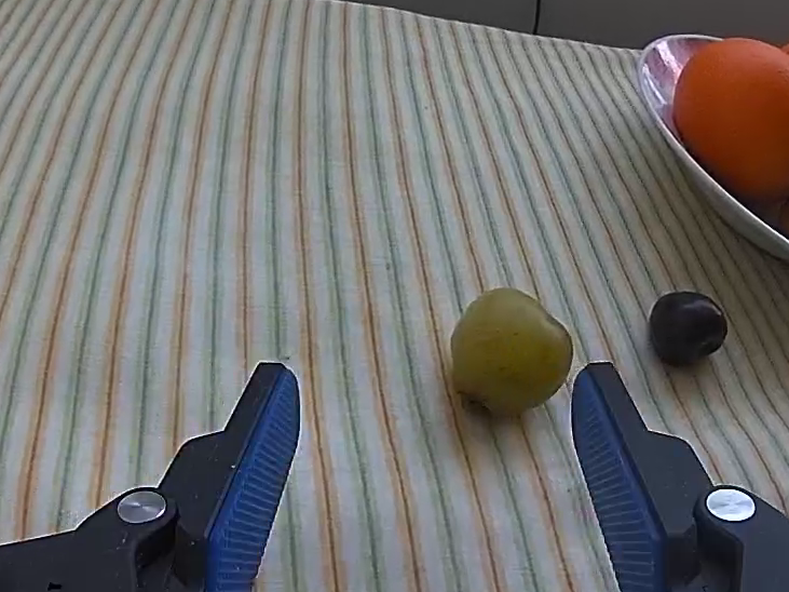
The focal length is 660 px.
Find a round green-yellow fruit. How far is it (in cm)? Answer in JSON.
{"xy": [512, 351], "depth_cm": 16.7}
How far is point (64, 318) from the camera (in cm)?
16.4
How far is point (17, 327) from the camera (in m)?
0.16
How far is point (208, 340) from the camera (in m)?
0.17
